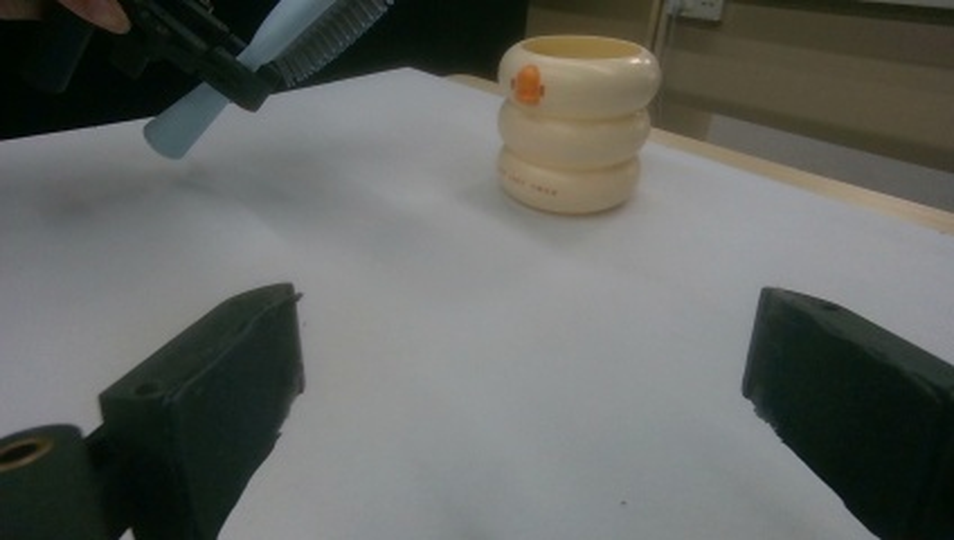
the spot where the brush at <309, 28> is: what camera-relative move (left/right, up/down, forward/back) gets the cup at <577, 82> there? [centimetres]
left: 16.1; up: 4.2; forward: 2.2

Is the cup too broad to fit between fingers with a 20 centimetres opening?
no

